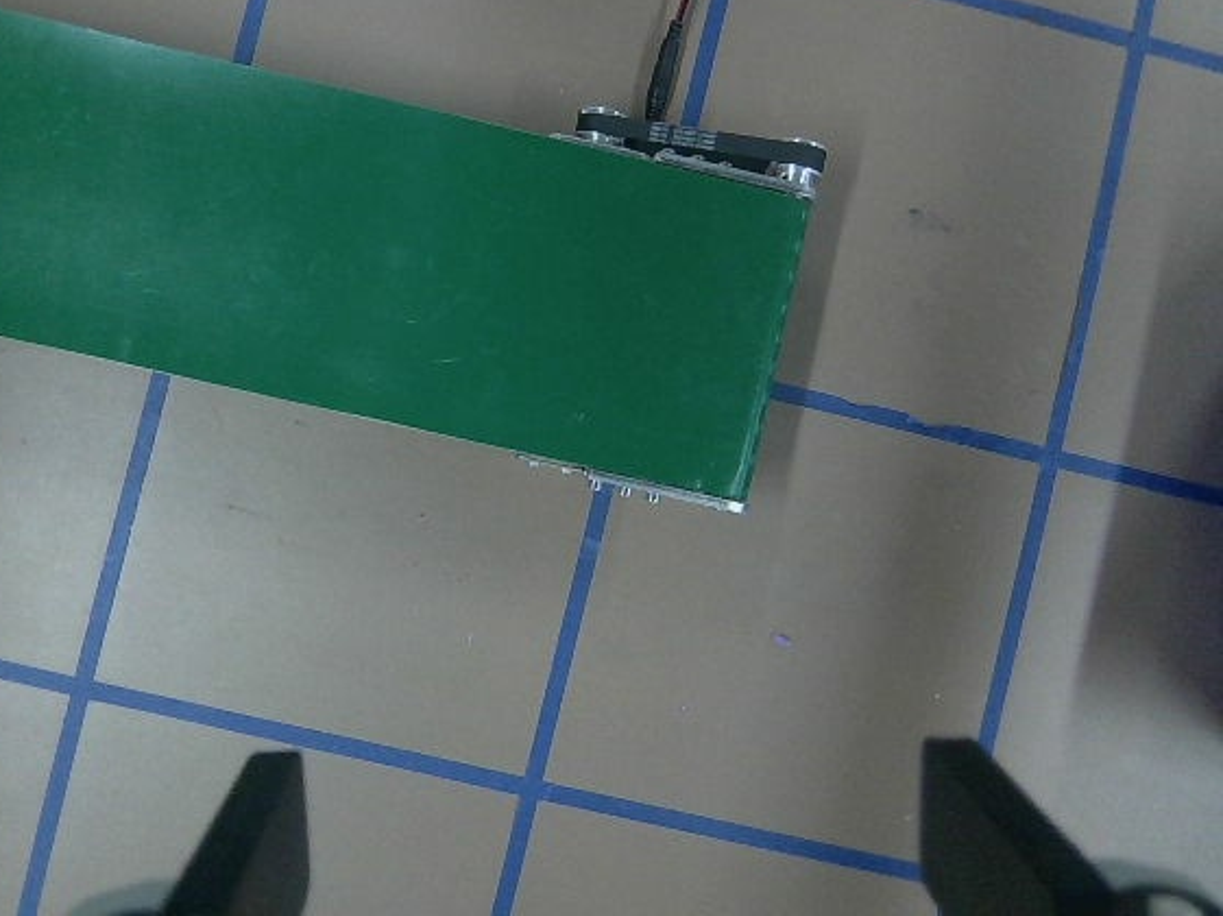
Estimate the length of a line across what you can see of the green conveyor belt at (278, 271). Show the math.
Actual size ≈ 14.5 cm
Edge pixels: (252, 389), (322, 85)
Apparent size = √((322 - 252)² + (389 - 85)²) = 312 px
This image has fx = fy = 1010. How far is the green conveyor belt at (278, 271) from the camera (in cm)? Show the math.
Distance from the camera = focal length × actual size / apparent size = 1010 × 14.5 / 312 = 46.9 cm
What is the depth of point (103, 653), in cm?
53.1
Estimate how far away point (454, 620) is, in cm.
54.0
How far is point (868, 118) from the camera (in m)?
0.555
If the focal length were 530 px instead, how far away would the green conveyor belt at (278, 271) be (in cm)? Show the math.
Distance from the camera = focal length × actual size / apparent size = 530 × 14.5 / 312 = 24.6 cm
